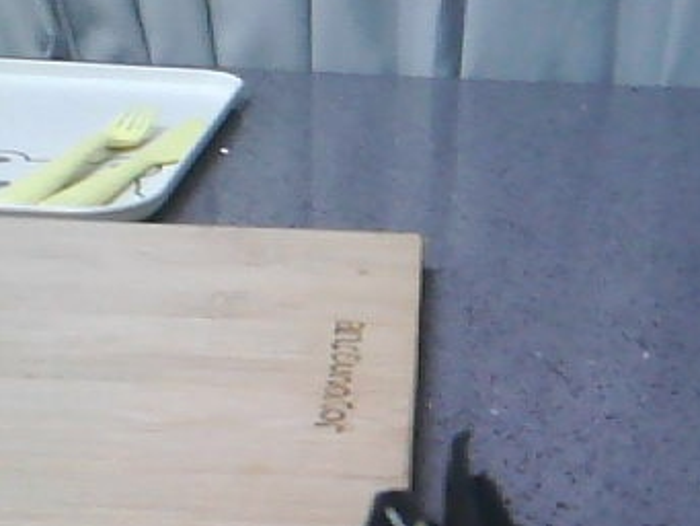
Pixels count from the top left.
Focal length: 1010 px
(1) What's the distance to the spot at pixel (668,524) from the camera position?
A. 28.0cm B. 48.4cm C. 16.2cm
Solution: A.
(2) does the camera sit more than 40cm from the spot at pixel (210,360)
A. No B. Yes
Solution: A.
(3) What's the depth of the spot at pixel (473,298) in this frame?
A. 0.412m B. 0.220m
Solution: A.
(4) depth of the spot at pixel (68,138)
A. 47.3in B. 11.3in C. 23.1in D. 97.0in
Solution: C.
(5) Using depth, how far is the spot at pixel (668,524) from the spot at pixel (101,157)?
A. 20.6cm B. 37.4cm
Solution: B.
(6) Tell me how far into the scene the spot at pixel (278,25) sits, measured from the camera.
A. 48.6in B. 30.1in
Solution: B.
